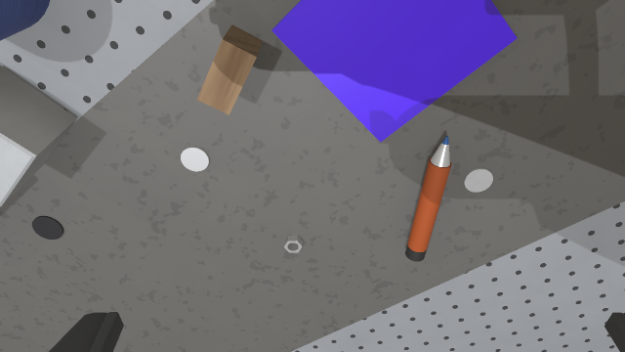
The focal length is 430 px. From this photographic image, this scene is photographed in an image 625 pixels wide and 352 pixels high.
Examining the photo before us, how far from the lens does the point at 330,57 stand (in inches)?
10.32

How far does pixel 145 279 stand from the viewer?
378 millimetres

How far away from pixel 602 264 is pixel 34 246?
47.5 cm

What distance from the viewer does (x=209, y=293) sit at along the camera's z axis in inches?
15.25

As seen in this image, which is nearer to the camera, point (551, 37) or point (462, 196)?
point (551, 37)

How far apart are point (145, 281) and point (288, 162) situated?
180mm

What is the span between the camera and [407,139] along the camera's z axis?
0.973 ft

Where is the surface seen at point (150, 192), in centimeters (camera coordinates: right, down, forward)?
(-12.3, 1.2, 32.6)

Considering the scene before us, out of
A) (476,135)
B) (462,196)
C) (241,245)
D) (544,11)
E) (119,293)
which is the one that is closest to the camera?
(544,11)

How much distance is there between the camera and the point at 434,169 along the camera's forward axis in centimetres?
29.4

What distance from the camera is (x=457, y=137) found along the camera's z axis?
0.968 feet

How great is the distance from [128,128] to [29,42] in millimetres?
75

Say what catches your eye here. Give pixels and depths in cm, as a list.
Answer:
- tile [393,51]: 25.9 cm
- coin [194,158]: 30.6 cm
- block [229,69]: 24.0 cm
- marker [429,202]: 30.8 cm
- nut [293,247]: 35.0 cm

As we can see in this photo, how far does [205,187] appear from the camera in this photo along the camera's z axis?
0.32 metres

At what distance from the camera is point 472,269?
0.36 metres

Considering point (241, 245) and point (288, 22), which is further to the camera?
point (241, 245)

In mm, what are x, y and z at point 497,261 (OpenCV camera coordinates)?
(155, 72, 360)

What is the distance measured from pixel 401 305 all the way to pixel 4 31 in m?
0.35
